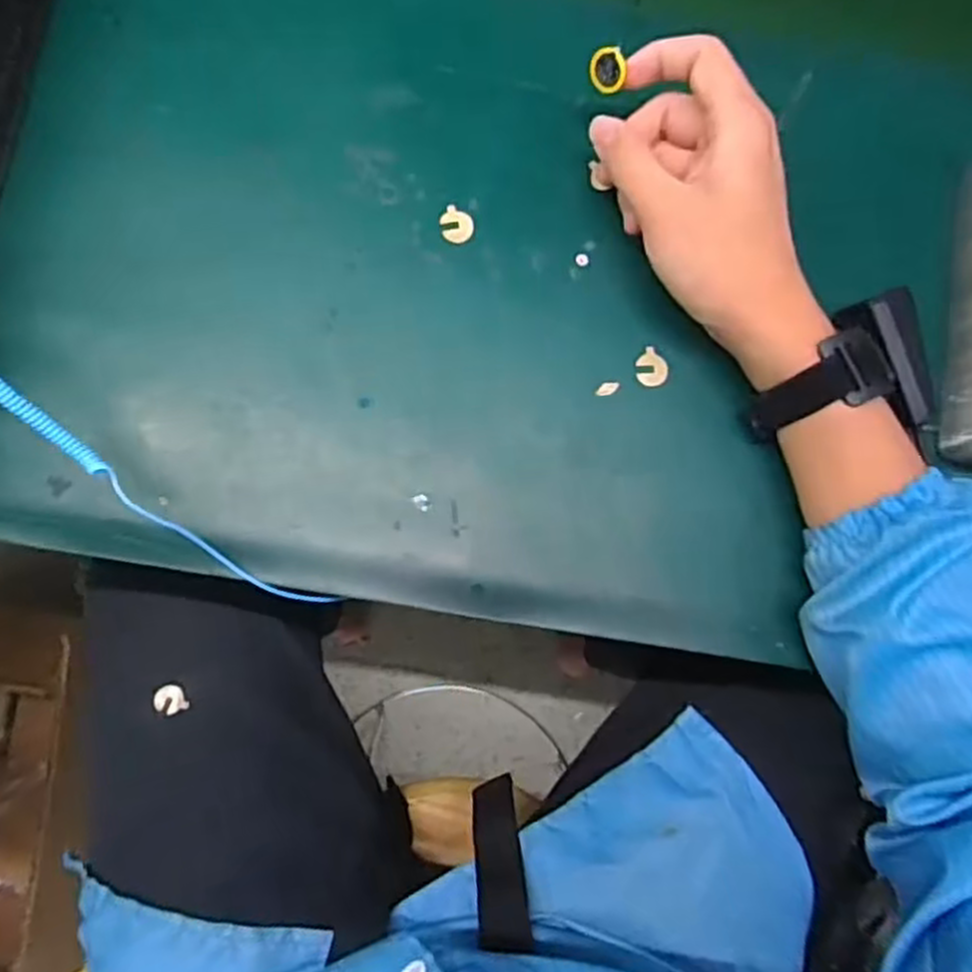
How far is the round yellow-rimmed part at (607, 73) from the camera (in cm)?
39.8
